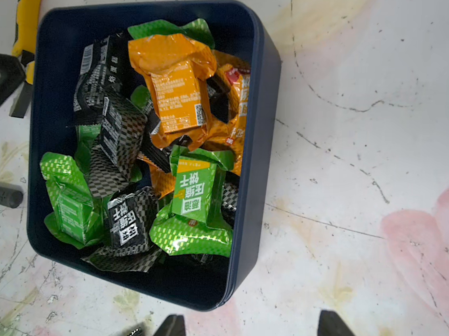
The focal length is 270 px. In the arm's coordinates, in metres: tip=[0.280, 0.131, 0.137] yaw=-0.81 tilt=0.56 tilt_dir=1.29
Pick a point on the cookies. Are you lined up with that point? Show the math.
Cookies: at (154, 147)
Spot straight below the gripper: (298, 246)
Error right in the picture: about -0.110 m
Error up in the picture: about 0.073 m
Picture right, in the arm's axes = (cos(yaw), sin(yaw)) = (cos(-0.81), sin(-0.81)) = (0.689, -0.724)
Picture up, in the arm's axes = (-sin(yaw), cos(yaw)) = (0.724, 0.689)
Move = error right * picture right + error up * picture up = -0.110 * (0.689, -0.724) + 0.073 * (0.724, 0.689) = (-0.023, 0.130) m
Goal = tip + move = (0.280, 0.131) + (-0.023, 0.130) = (0.257, 0.261) m
Distance to move = sqrt((-0.023)^2 + 0.130^2) = 0.132 m
Lined up (within 0.02 m)? 0.132 >= 0.02, so no
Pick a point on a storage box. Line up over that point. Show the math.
Storage box: at (261, 172)
Spot straight below the gripper: (298, 246)
Error right in the picture: about -0.023 m
Error up in the picture: about 0.054 m
Picture right, in the arm's axes = (cos(yaw), sin(yaw)) = (cos(-0.81), sin(-0.81)) = (0.689, -0.724)
Picture up, in the arm's axes = (-sin(yaw), cos(yaw)) = (0.724, 0.689)
Move = error right * picture right + error up * picture up = -0.023 * (0.689, -0.724) + 0.054 * (0.724, 0.689) = (0.023, 0.054) m
Goal = tip + move = (0.280, 0.131) + (0.023, 0.054) = (0.303, 0.185) m
Distance to move = sqrt(0.023^2 + 0.054^2) = 0.059 m
Already lined up (within 0.02 m)? 0.059 >= 0.02, so no
